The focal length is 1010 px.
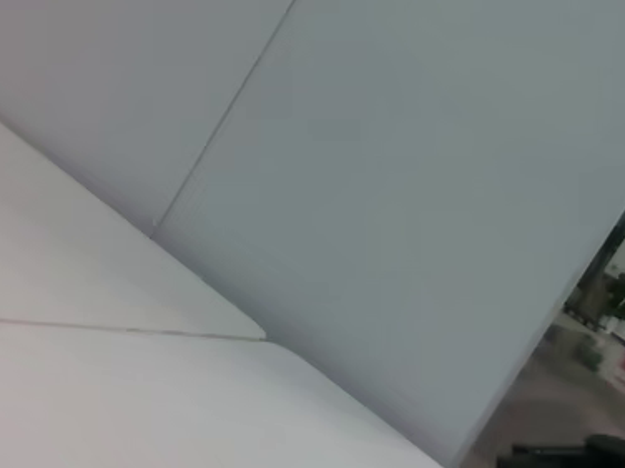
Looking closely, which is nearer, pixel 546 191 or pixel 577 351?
pixel 546 191

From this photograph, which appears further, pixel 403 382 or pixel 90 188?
pixel 90 188

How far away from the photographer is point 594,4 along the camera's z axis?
894 millimetres

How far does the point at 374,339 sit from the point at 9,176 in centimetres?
37.0

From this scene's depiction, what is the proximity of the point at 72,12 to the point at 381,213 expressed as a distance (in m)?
0.450

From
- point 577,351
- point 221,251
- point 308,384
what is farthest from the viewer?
point 577,351

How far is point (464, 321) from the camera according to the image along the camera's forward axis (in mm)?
898

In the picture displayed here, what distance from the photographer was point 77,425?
1.801 feet

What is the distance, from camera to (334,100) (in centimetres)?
98.6

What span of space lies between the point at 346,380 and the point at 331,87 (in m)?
0.286

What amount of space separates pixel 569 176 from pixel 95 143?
516 millimetres

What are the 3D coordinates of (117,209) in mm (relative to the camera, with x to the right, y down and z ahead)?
(-206, -26, 1079)

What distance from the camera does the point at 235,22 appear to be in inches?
41.38

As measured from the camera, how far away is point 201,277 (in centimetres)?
102.3

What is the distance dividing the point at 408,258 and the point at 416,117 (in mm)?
134

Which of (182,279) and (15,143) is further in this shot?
(15,143)

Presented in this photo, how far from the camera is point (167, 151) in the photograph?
41.89 inches

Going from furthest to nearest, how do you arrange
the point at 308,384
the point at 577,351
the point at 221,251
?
the point at 577,351 → the point at 221,251 → the point at 308,384

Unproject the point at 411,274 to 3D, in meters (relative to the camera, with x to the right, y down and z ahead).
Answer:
(0.091, 0.037, 0.924)

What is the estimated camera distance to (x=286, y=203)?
0.991m

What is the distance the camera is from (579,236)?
86.8 centimetres

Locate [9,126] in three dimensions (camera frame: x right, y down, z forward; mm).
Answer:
(-341, -121, 1160)

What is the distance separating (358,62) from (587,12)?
0.728ft
